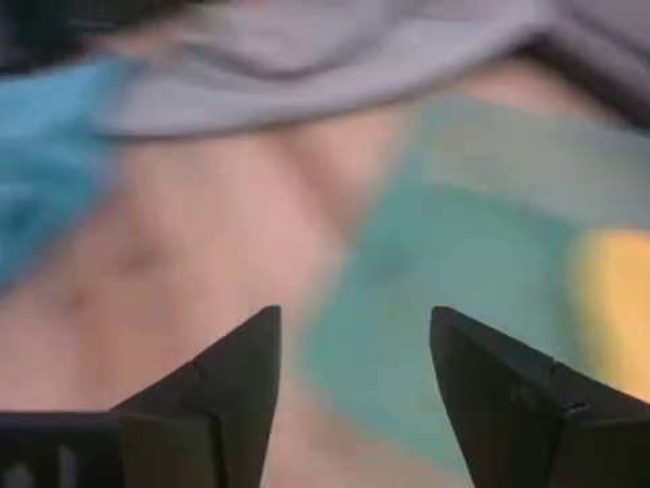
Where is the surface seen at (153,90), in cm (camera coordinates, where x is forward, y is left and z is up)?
(37.9, 14.9, 13.4)

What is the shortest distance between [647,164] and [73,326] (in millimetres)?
382

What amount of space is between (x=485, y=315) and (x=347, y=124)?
0.582ft

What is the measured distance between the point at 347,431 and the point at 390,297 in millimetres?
78

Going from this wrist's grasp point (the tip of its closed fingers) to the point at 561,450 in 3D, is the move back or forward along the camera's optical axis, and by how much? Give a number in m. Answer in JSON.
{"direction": "back", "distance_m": 0.050}

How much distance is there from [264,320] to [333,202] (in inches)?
8.35

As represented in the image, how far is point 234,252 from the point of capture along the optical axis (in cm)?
28.4

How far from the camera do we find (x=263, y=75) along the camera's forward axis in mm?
364

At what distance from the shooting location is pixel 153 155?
1.115 ft

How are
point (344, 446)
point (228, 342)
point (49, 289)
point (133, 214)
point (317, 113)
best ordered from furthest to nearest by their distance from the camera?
1. point (317, 113)
2. point (133, 214)
3. point (49, 289)
4. point (344, 446)
5. point (228, 342)

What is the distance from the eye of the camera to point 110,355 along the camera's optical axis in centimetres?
25.1

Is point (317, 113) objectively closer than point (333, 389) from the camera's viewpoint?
No

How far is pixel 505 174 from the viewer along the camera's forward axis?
302 millimetres

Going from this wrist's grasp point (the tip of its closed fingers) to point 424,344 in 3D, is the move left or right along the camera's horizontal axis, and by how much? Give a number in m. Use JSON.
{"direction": "right", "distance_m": 0.046}

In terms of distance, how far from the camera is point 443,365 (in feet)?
0.319

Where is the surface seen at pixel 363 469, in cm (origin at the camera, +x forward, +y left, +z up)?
(21.1, -1.9, -10.9)

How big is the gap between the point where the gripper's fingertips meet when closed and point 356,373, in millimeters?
137

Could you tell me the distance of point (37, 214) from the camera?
29.1cm

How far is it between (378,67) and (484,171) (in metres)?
0.127

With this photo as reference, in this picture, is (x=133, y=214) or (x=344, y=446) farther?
(x=133, y=214)

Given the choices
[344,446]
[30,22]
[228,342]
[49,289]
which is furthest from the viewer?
[30,22]

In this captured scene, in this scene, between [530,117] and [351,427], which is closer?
[351,427]

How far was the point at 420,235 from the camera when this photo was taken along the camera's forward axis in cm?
28.1

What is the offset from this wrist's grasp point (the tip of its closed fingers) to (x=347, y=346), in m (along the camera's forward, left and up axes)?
(0.136, -0.004, -0.038)

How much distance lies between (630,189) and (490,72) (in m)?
0.143

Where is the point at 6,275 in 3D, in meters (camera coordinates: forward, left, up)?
(0.280, 0.208, -0.021)

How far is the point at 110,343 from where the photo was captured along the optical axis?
0.839 feet
